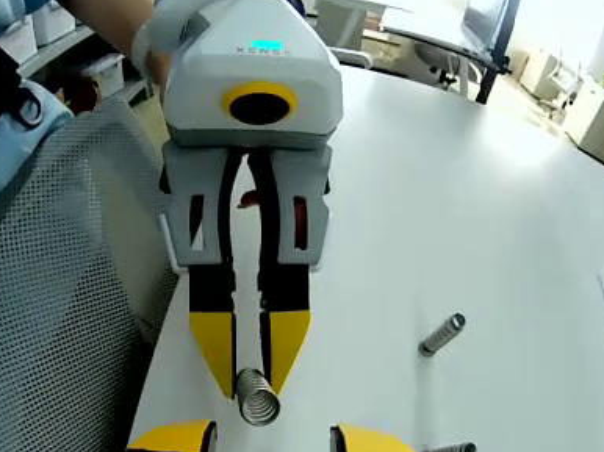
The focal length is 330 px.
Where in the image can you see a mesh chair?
[19,387]

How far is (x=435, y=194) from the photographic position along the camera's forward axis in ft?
1.323

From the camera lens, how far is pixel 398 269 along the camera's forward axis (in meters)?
0.317

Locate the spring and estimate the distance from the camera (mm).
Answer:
(255, 402), 118 mm

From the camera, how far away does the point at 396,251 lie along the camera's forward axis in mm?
333

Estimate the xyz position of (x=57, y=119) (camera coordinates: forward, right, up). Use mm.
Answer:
(202, -190, 93)

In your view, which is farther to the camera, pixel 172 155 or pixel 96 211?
pixel 96 211

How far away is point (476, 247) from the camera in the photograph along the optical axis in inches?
13.92

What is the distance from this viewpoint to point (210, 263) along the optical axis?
14.8cm

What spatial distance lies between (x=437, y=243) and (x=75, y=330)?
363 millimetres

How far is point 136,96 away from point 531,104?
14.071ft

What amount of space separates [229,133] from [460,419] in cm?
27.5

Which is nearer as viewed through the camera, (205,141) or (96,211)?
(205,141)

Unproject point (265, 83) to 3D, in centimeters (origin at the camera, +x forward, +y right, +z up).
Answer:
(10.5, -1.1, 4.9)

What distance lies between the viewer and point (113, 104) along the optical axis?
0.774 feet

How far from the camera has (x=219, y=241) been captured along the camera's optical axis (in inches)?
5.95

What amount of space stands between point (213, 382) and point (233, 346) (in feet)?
0.341

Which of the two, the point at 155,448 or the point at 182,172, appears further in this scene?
the point at 182,172

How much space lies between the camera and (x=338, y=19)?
2.004 metres
